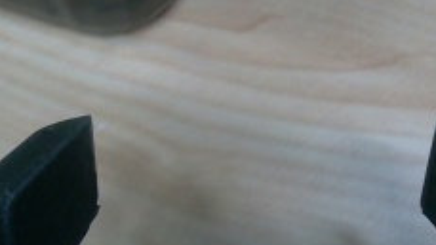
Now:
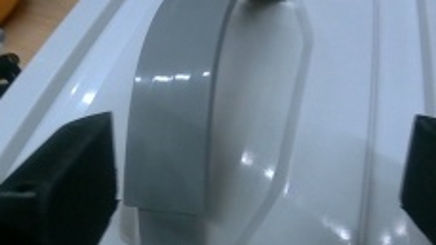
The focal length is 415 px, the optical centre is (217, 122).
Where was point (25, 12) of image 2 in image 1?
out of view
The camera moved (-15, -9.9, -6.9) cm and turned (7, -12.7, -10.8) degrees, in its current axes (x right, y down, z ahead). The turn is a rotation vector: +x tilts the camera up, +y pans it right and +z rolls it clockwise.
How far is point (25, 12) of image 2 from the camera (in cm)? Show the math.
In image 1: out of view, so can't triangulate
Depth ≈ 42.3 cm
